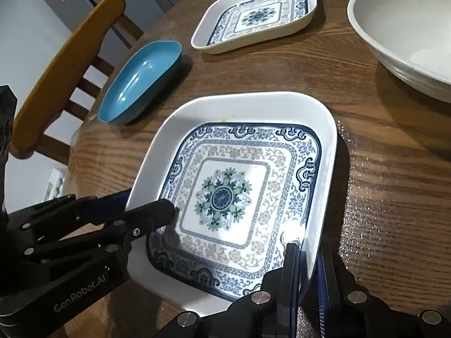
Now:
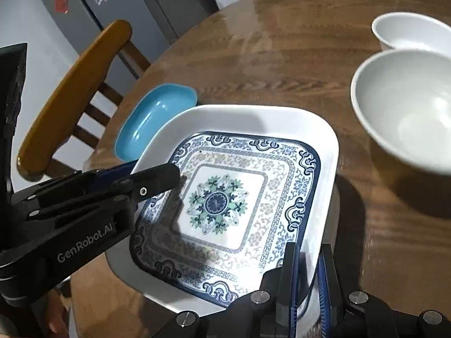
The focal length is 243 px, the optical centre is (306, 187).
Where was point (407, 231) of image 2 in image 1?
[426, 180]
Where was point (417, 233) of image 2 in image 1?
[440, 184]
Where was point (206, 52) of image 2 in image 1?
[199, 12]
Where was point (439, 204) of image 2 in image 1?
out of view
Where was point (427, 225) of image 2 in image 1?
out of view
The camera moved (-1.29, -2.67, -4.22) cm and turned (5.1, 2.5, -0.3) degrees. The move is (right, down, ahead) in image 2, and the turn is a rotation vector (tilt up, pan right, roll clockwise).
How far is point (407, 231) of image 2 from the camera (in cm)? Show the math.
Same point in image 1: (426, 180)
Lens distortion: too large to triangulate
Estimated depth ≈ 18.0 cm
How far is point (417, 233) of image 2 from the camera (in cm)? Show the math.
Same point in image 1: (440, 184)
Lens distortion: too large to triangulate
Estimated depth ≈ 17.8 cm
